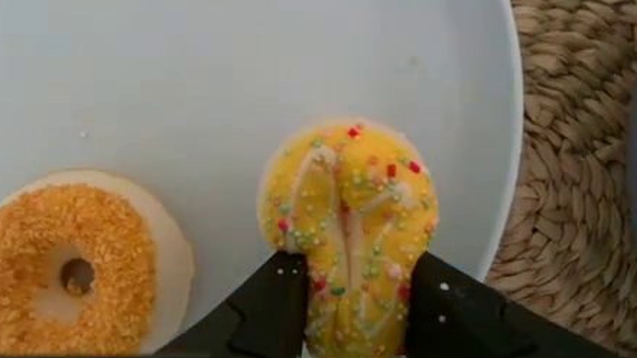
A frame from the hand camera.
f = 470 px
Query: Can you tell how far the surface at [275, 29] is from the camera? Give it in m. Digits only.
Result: 0.12
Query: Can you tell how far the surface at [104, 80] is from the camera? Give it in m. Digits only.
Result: 0.12
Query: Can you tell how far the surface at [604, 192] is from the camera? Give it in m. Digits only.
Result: 0.13
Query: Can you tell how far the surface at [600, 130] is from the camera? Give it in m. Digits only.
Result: 0.13
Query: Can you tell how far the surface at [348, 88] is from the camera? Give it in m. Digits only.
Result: 0.12
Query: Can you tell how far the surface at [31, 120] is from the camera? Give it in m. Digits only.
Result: 0.11
